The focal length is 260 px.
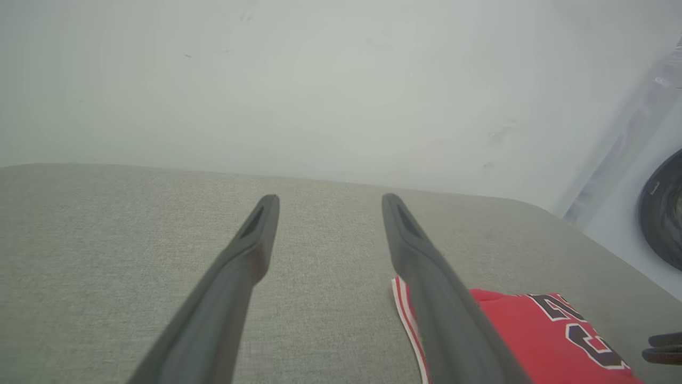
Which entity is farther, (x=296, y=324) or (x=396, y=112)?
(x=396, y=112)

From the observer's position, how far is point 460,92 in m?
0.682

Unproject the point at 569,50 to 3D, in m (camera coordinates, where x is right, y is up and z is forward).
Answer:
(0.620, 0.361, 0.687)

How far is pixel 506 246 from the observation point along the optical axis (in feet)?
1.331

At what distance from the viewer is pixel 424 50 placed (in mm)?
608

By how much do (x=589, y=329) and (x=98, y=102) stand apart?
84.8 centimetres

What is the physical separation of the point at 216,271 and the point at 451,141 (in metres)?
0.780

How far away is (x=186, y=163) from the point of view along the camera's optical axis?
609 mm

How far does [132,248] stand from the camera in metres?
0.250

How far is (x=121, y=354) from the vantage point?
0.564 ft

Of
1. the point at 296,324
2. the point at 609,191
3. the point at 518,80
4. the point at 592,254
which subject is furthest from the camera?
the point at 609,191

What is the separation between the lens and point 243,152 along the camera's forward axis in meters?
0.628

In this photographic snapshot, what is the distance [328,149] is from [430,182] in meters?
0.347

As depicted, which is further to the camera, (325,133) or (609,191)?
(609,191)

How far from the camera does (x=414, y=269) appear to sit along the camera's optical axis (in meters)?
0.074

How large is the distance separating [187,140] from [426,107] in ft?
1.925

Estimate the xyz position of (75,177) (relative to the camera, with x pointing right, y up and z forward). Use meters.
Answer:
(-0.373, 0.008, 0.349)

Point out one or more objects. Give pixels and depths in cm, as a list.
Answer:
- garment (533, 331): 23.9 cm
